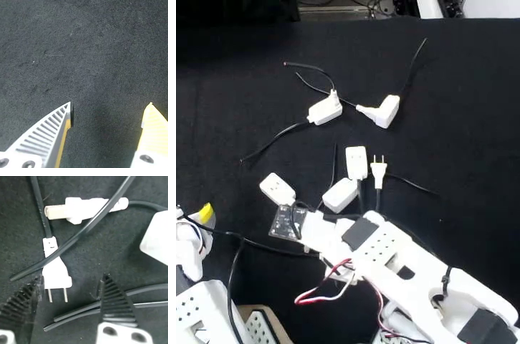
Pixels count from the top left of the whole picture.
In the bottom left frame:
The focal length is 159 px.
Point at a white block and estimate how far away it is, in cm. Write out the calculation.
Pixel: (157, 239)
Opposite edges: (154, 213), (154, 259)
Span in pixels = 259 - 213 = 46 px
True span ≈ 3.1 cm
Depth = focal length * true span / span in pixels = 159 * 3.1 / 46 = 10.7 cm
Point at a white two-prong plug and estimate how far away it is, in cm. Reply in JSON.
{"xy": [56, 275], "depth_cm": 12.3}
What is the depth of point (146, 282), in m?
0.133
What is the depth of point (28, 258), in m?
0.120
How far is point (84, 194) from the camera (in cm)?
10.4
